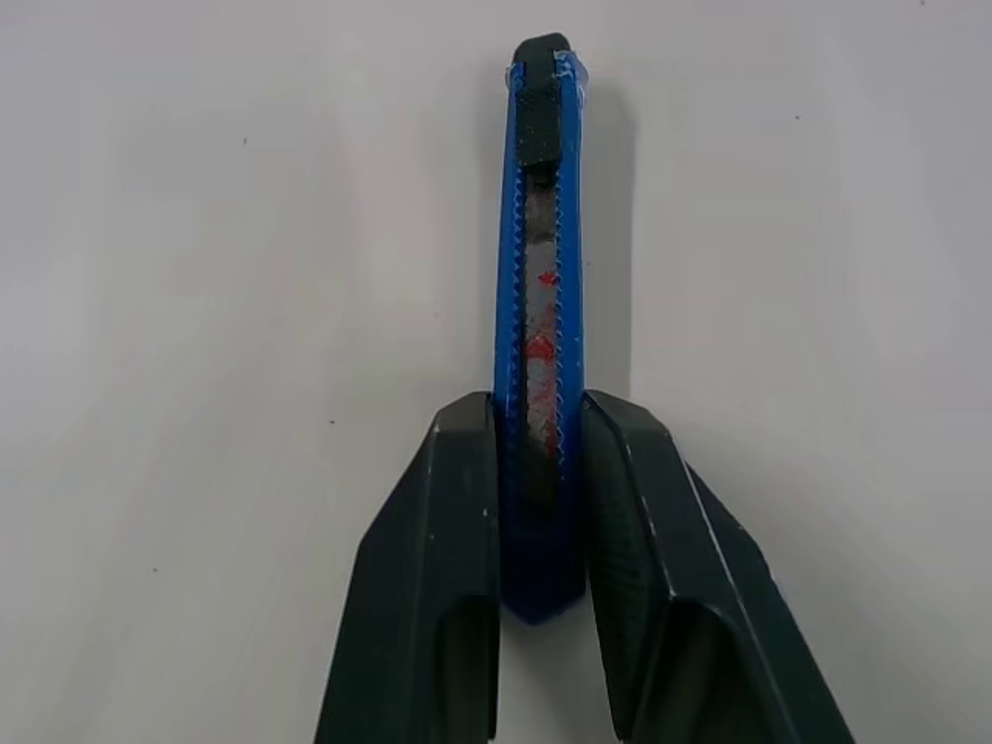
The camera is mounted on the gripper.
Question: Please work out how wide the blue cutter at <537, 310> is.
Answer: 1.4 cm

